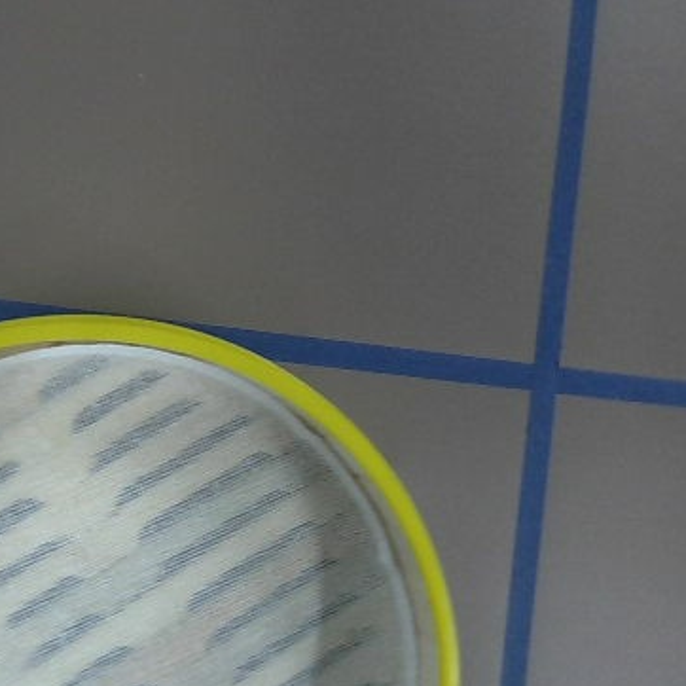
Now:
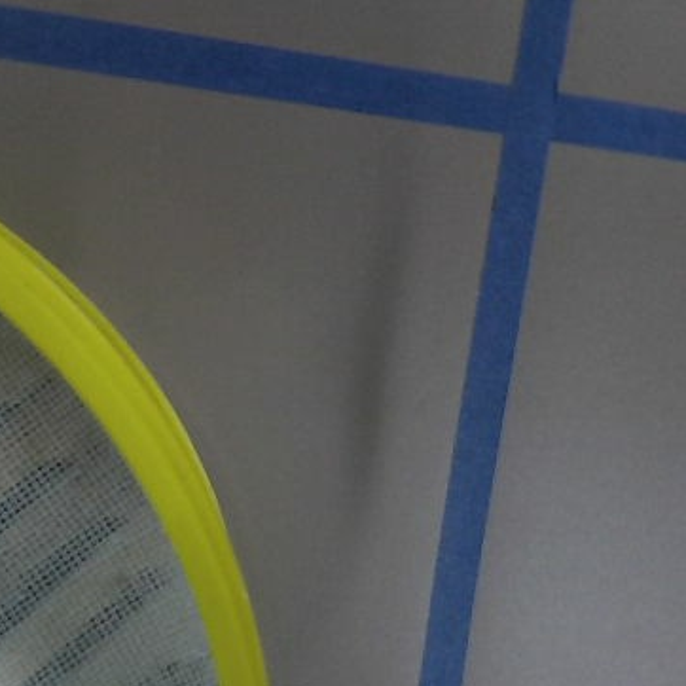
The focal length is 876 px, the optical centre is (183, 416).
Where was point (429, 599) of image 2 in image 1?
[502, 662]
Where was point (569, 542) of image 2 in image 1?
[583, 626]
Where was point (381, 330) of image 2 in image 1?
[468, 502]
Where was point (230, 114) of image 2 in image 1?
[380, 384]
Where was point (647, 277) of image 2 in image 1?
[616, 468]
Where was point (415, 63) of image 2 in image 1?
[480, 354]
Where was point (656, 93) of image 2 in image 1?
[614, 366]
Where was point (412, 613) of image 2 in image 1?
[492, 671]
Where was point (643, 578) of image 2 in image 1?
[628, 647]
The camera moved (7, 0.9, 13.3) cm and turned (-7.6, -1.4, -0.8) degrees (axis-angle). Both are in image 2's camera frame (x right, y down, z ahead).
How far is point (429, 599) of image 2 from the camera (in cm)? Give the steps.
Match in image 1: (502, 662)
Lens distortion: small
With the camera's turn undone = (502, 662) rotated by (7.6, 1.4, 0.8) degrees = (515, 547)
Shift in x = 515 - 429 = 86 px
Pixels from centre = 515 - 183 = 332 px
Depth = (focal length * move right - pixels from centre * move ahead) / shift = (876 * 7 - 332 * 13.3) / 86 = (6132 - 4415.6) / 86 = 1716.4 / 86 = 20.0 cm
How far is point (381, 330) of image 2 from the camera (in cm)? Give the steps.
Match in image 1: (468, 502)
Lens distortion: small
With the camera's turn undone = (468, 502) rotated by (7.6, 1.4, 0.8) degrees = (490, 390)
Shift in x = 490 - 381 = 109 px
Pixels from centre = 490 - 183 = 307 px
Depth = (focal length * move right - pixels from centre * move ahead) / shift = (876 * 7 - 307 * 13.3) / 109 = (6132 - 4083.1) / 109 = 2048.9 / 109 = 18.8 cm
